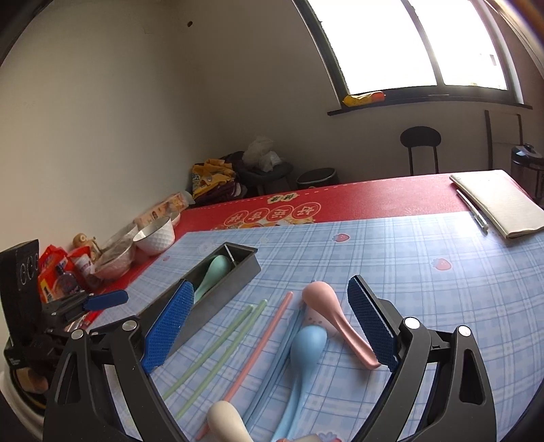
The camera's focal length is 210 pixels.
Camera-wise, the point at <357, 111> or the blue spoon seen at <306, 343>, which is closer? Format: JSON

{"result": "blue spoon seen at <306, 343>"}

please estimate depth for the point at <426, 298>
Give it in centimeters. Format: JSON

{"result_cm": 18.1}

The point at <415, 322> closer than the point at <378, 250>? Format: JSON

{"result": true}

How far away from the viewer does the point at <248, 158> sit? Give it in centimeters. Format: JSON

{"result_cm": 120.9}

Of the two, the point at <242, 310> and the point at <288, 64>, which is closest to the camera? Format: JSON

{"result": "point at <242, 310>"}

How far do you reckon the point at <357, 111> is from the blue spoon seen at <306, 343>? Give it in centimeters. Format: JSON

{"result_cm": 120.1}

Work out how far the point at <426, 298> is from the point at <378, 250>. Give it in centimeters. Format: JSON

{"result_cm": 11.6}

